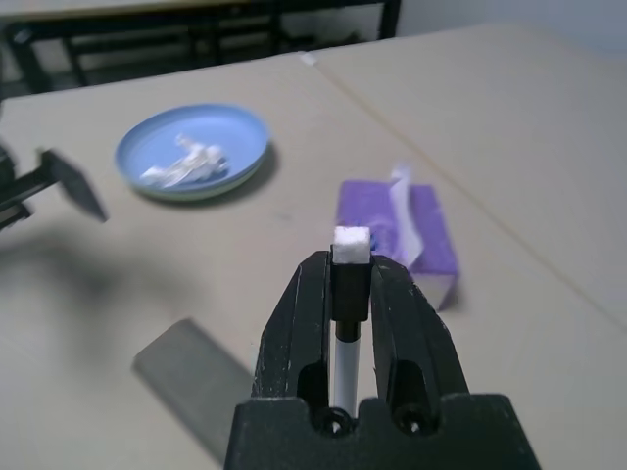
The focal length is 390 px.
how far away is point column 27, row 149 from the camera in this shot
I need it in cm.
Close to 51.2 cm.

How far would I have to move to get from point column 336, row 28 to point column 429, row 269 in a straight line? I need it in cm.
Roughly 240.0 cm in a straight line.

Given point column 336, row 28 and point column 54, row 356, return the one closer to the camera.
Going with point column 54, row 356.

